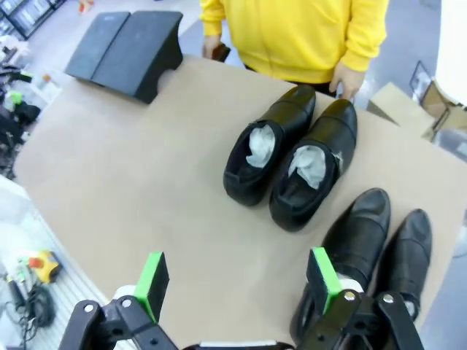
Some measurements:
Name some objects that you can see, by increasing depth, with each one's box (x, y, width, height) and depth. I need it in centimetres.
1. black leather shoe: [376, 209, 56, 111], 30.5 cm
2. black leather shoe: [290, 188, 101, 155], 33.5 cm
3. black leather shoe: [269, 99, 89, 132], 34.6 cm
4. black leather shoe: [223, 85, 93, 121], 43.8 cm
5. black coiled cable: [5, 283, 50, 67], 60.3 cm
6. cardboard box: [367, 82, 69, 54], 123.7 cm

